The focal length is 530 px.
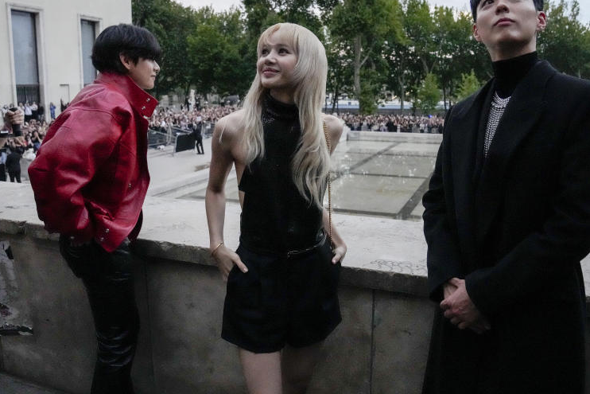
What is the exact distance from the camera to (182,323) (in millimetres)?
2703

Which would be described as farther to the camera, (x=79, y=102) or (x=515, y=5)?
(x=79, y=102)

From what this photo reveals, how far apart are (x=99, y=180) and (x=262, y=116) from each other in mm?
758

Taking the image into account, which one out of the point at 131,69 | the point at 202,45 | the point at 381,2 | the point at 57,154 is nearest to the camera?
the point at 57,154

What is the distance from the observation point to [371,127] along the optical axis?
125 feet

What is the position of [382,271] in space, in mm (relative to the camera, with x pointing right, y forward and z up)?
(351, 2150, -297)

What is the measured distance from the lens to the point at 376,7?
3893cm

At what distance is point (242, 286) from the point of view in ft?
6.66

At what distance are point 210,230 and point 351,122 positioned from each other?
35757 mm

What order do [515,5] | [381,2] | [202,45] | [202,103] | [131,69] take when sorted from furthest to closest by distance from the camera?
[202,103] > [202,45] > [381,2] > [131,69] > [515,5]

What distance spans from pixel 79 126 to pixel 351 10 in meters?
40.0

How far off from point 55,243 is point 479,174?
2.24m

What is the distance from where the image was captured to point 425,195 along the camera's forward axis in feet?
6.39

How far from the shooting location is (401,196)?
12.0 m

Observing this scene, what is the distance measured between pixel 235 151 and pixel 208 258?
23.6 inches

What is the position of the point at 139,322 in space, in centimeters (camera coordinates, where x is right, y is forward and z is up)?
(-74, 255, -60)

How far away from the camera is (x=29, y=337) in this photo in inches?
125

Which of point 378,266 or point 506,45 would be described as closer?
point 506,45

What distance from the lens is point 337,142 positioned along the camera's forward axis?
2471 millimetres

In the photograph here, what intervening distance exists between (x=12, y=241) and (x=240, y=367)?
4.98 feet

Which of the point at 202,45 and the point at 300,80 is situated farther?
the point at 202,45

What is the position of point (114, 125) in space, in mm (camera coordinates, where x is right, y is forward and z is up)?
(-736, 2147, 292)

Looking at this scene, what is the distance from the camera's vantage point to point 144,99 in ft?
7.75
